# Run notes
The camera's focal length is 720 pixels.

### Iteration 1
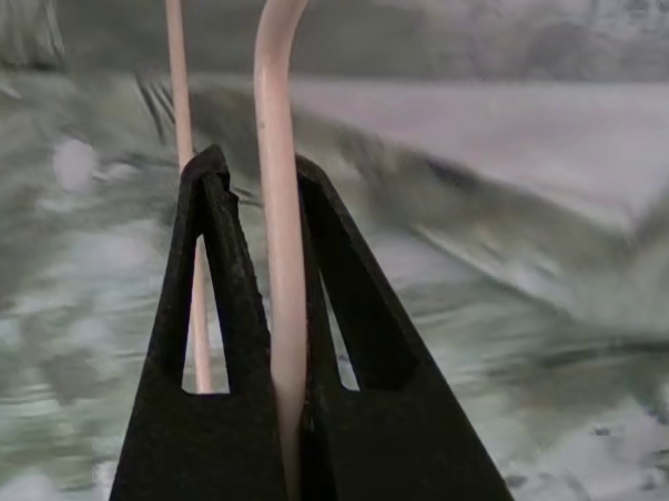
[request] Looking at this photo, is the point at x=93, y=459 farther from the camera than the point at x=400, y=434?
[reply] yes
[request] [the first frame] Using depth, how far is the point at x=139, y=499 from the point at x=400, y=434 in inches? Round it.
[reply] 1
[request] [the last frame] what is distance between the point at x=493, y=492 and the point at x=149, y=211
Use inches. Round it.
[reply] 9

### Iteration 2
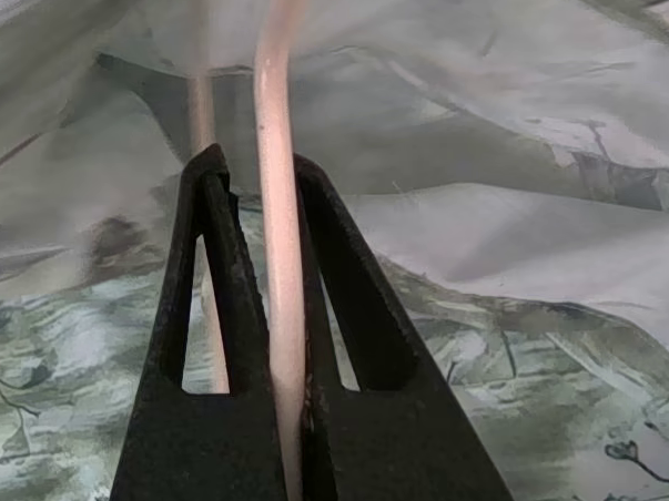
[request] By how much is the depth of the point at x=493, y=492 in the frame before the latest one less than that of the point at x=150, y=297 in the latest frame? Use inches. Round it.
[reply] 9
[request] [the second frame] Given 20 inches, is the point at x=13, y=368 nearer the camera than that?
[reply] yes

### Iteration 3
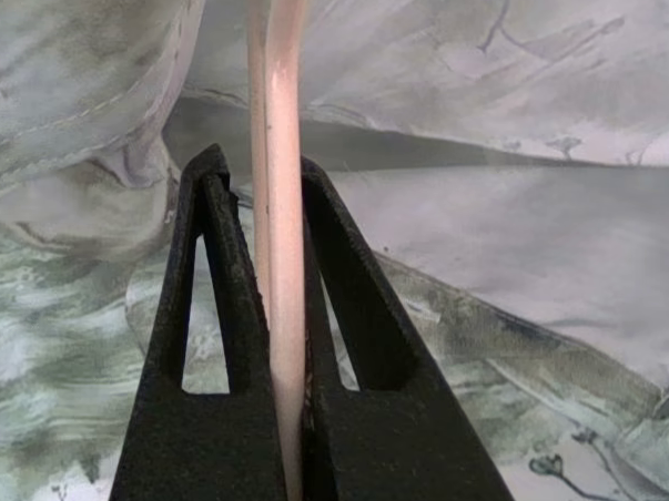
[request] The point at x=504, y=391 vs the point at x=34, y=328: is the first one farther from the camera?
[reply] no

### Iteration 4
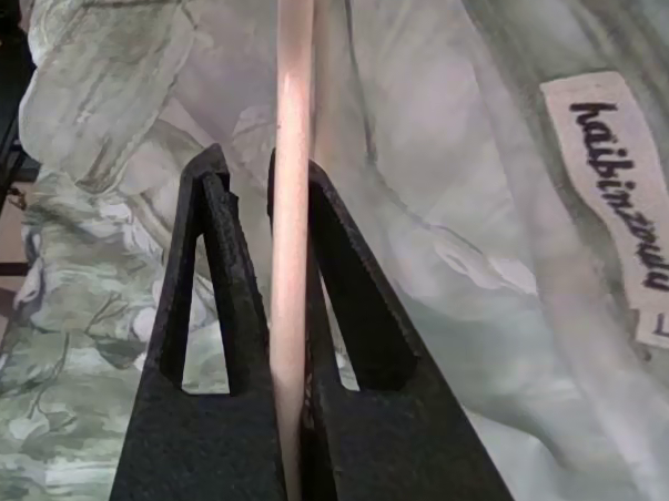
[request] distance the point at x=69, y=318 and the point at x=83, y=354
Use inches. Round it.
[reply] 1
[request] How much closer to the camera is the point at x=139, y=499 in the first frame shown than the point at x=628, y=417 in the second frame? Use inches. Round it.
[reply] 8
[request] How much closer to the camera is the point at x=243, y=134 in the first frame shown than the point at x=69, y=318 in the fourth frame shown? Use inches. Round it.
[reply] 3
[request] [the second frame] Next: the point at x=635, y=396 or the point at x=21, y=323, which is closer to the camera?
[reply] point at x=635, y=396
